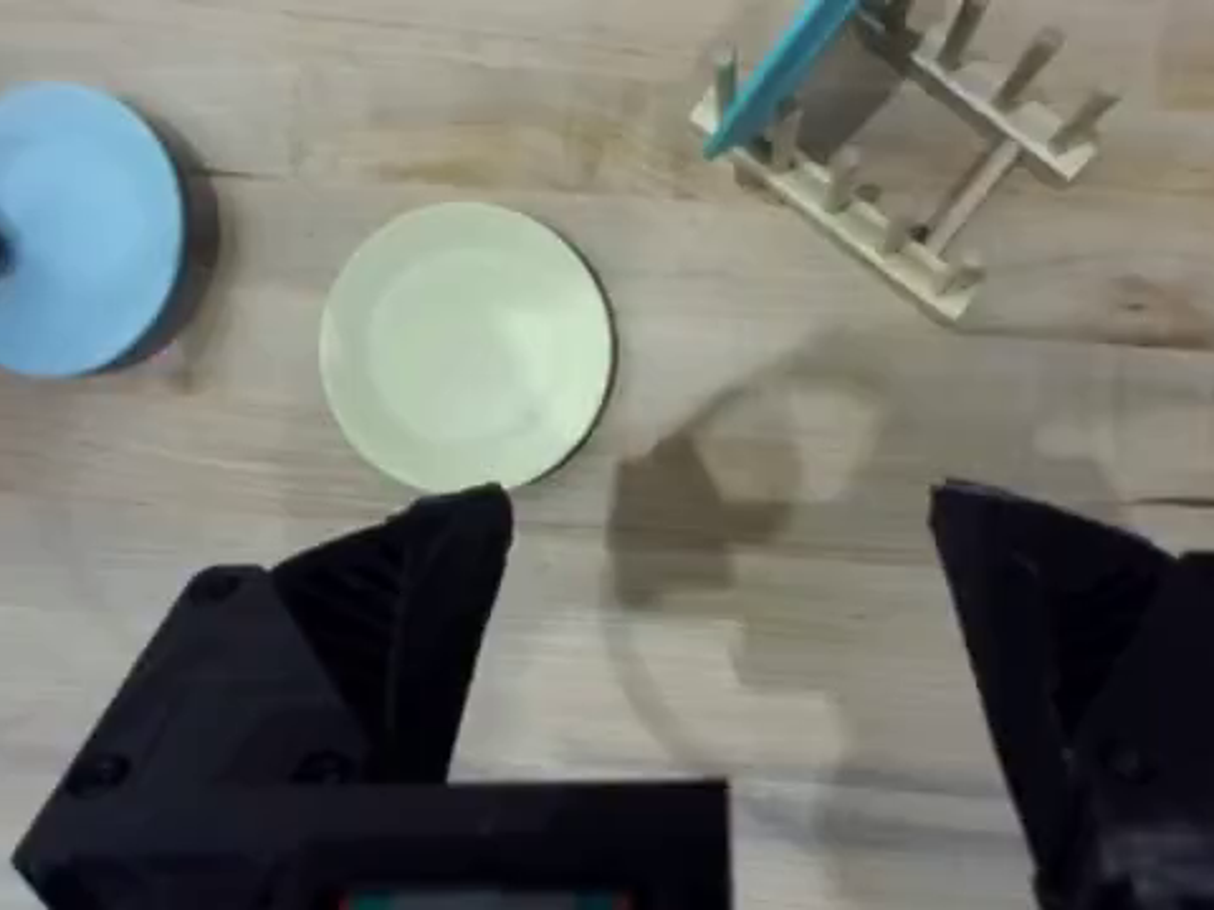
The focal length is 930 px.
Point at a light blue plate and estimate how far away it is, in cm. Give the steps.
Position in the image: (59, 168)
Edge pixels: (60, 84), (60, 375)
Span in the image = 375 - 84 = 291 px
Physical span ≈ 11.6 cm
Depth = focal length * physical span / span in the image = 930 * 11.6 / 291 = 37.1 cm
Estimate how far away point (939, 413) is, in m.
0.358
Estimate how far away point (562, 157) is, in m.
0.364
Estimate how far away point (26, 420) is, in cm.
37.8
